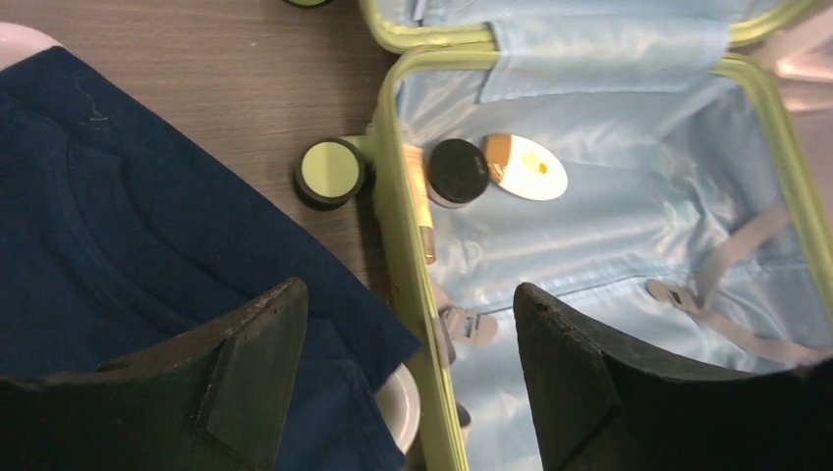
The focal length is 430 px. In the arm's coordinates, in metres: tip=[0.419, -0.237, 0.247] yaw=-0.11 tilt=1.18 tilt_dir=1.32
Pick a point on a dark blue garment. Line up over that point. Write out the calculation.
Dark blue garment: at (145, 242)
Going straight down, the gripper lands at: (353, 317)
Offset right in the image ~ -0.108 m
Offset up in the image ~ 0.033 m
Image right, in the arm's axes = (cos(yaw), sin(yaw)) = (cos(-0.11), sin(-0.11)) = (0.994, -0.110)
Image up, in the arm's axes = (-sin(yaw), cos(yaw)) = (0.110, 0.994)
Move = offset right * image right + offset up * image up = -0.108 * (0.994, -0.110) + 0.033 * (0.110, 0.994) = (-0.104, 0.045) m
Target = tip + move = (0.419, -0.237) + (-0.104, 0.045) = (0.315, -0.192) m
Distance to move = sqrt((-0.104)**2 + 0.045**2) = 0.113 m
Lined up already (within 0.02 m)? 0.113 >= 0.02, so no
